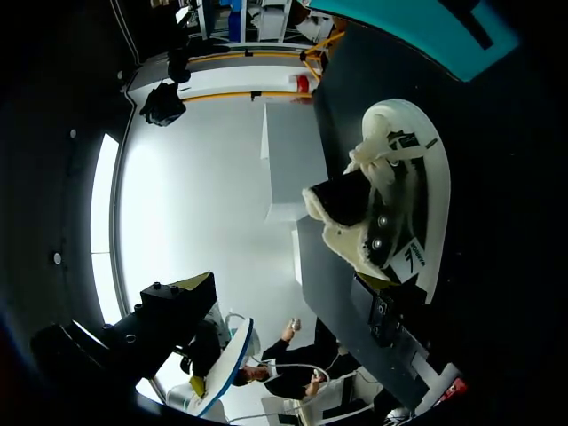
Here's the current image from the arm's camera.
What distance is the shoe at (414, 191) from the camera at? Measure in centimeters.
13.4 centimetres

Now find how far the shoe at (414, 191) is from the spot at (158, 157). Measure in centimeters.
207.4 centimetres

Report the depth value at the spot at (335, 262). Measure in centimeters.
42.8 centimetres

